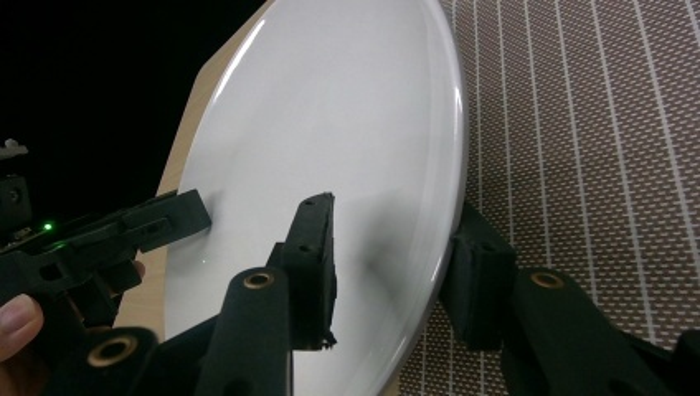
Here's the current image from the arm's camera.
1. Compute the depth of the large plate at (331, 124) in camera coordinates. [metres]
0.16 m
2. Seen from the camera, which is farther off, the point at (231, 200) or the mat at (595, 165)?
the point at (231, 200)
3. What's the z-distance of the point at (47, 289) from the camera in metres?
0.17 m
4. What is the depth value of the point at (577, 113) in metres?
0.14 m
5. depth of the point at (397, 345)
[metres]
0.08 m
